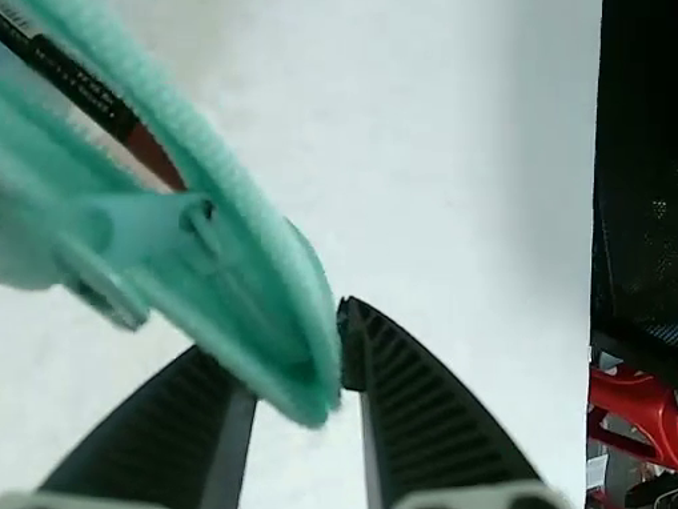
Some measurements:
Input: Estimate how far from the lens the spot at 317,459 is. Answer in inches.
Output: 15.2 inches.
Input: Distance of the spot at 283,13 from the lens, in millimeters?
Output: 336 millimeters.
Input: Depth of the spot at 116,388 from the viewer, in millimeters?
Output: 308 millimeters.
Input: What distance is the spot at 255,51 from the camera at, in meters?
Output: 0.329 meters.
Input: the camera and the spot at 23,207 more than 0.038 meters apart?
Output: Yep.
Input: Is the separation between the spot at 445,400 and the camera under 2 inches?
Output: Nope.
